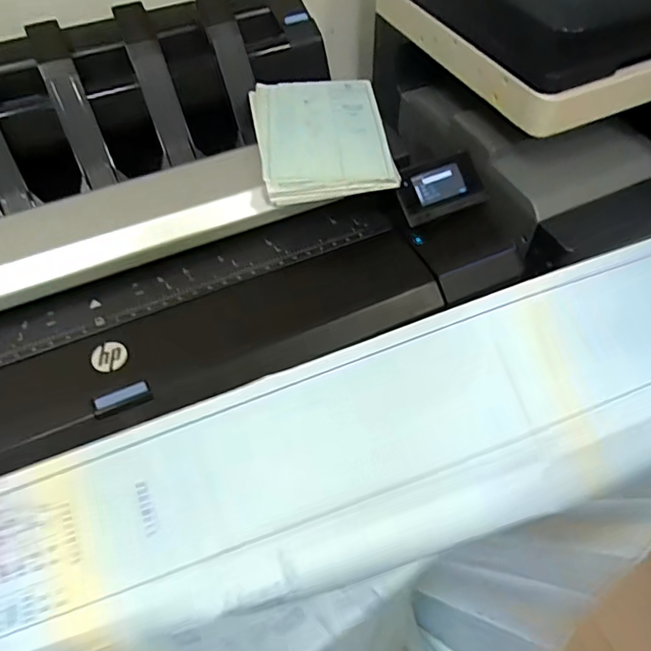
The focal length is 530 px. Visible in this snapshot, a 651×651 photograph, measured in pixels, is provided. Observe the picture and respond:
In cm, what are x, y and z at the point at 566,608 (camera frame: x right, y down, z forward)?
(41.2, 48.3, 89.9)

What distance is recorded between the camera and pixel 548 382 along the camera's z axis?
12.03 inches

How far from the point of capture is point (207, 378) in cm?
75.9

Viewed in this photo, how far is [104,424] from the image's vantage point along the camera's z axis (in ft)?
2.405

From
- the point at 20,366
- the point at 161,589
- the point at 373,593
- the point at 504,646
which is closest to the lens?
the point at 161,589

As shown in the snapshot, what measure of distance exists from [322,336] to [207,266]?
9.62 inches

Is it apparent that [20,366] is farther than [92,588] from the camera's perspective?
Yes

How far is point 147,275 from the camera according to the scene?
2.856 ft

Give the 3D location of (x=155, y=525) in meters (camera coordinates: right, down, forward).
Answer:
(-0.096, 0.113, 0.298)

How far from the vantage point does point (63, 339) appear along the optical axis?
31.57 inches

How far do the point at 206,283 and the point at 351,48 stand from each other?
97.4cm

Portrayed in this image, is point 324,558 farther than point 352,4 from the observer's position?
No

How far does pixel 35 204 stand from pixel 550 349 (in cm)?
98.2

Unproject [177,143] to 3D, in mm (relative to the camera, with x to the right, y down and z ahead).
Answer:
(-291, -358, 1033)

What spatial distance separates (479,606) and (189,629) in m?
0.832

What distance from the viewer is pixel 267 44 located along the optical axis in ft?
3.611

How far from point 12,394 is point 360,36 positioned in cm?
127.8

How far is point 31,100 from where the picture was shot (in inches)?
37.28

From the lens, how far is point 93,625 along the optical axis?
0.973 feet

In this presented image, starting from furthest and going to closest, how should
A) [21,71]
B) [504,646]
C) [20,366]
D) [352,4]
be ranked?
1. [352,4]
2. [504,646]
3. [21,71]
4. [20,366]

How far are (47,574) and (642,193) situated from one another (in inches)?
52.79

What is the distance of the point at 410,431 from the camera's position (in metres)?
0.310

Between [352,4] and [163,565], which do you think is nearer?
[163,565]
